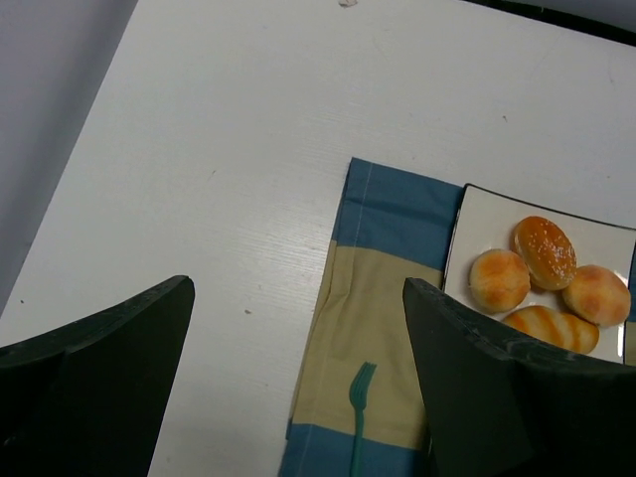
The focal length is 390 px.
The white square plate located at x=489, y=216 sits 37.8cm from the gripper's fingertips.
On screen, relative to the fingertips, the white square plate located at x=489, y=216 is higher.
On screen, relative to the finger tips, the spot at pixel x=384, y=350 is lower.
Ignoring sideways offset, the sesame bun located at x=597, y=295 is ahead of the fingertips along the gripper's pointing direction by 13.6cm.
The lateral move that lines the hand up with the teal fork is 5.9cm right.
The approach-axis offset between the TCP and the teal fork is 6.6cm.
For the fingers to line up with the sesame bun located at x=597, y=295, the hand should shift 31.0cm right.
